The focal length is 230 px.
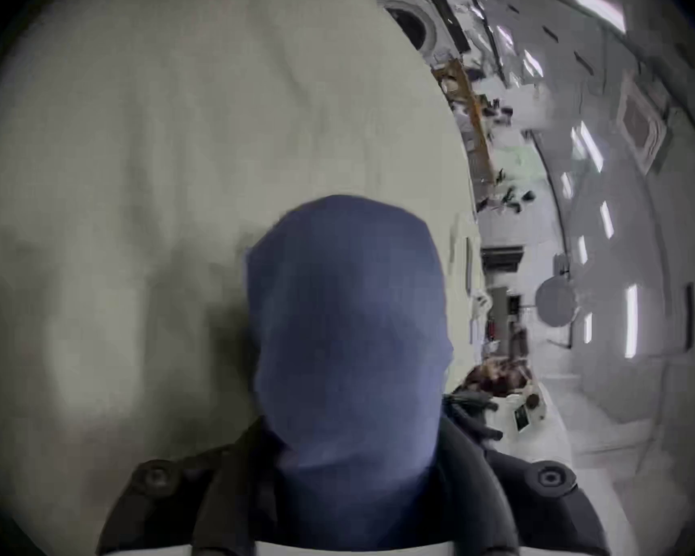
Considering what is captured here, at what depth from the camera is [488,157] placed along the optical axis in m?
1.672

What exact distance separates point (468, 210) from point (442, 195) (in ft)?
1.539

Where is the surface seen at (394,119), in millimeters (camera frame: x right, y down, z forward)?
(68, -239, 288)

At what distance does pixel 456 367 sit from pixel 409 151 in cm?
51.9

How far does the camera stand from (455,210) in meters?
0.593

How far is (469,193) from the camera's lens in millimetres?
974

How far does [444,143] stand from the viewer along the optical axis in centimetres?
61.1

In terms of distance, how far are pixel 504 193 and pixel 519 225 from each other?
78.4cm

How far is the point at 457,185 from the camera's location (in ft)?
2.258

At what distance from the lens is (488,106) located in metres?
2.988

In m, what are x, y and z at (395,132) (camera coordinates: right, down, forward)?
(0.068, -0.211, 0.286)

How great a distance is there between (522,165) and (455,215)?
5.250m

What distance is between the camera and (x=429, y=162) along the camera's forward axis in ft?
1.360

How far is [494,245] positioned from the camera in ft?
13.319

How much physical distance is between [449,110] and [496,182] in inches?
141.38

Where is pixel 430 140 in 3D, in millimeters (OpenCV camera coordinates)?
(191, -324, 456)

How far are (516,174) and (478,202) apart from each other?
51.83 inches

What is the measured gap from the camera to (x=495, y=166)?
13.182 ft

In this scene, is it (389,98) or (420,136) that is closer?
(389,98)
